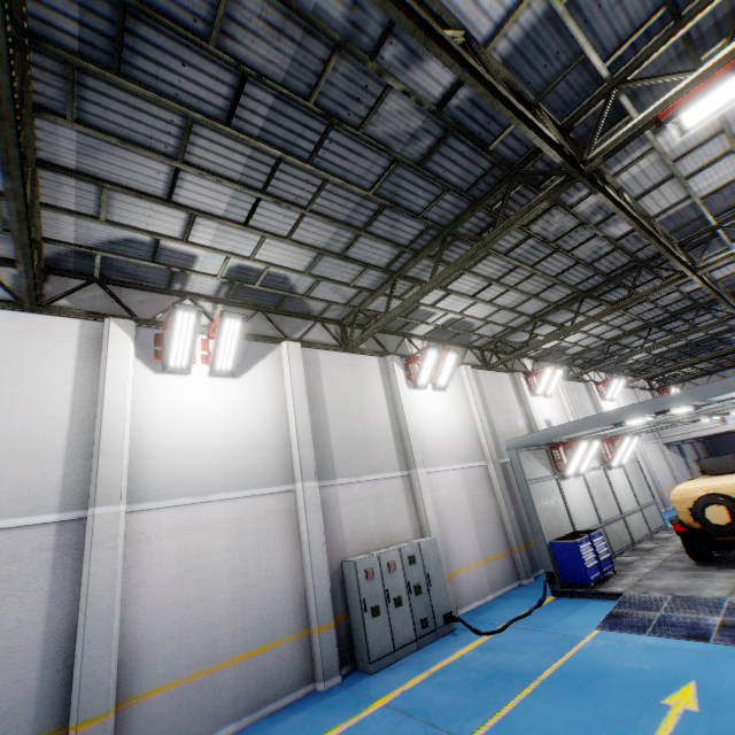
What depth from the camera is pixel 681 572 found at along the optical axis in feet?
32.4

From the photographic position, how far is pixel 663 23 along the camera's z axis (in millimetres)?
5516

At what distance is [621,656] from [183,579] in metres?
8.24

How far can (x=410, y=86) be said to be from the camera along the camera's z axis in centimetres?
572

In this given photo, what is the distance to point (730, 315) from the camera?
51.9 feet

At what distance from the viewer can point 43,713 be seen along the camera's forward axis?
545 cm

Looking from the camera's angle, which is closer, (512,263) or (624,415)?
(624,415)

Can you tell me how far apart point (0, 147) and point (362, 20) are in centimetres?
476

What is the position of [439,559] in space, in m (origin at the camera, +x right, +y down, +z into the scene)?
(1.95, 5.23, 10.00)

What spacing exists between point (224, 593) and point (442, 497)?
6.95 m

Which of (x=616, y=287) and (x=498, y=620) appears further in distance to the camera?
(x=616, y=287)

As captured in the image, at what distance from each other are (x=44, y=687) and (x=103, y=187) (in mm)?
7960

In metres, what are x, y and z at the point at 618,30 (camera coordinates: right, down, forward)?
(3.75, -5.04, 5.50)

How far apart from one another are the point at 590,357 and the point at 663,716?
19987 mm

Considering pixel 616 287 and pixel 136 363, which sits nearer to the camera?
pixel 136 363

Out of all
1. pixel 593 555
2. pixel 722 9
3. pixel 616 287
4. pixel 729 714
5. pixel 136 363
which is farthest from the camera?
pixel 616 287

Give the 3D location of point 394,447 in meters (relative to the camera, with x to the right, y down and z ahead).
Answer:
(0.84, 2.49, 11.48)

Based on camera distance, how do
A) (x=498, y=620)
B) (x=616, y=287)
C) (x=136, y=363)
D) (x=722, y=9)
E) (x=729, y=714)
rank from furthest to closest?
(x=616, y=287), (x=498, y=620), (x=136, y=363), (x=722, y=9), (x=729, y=714)

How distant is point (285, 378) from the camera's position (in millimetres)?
10039

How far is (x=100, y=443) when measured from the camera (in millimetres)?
6934

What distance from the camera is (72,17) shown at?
14.2 ft

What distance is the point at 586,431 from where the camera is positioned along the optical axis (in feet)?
36.5

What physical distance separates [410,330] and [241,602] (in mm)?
9852
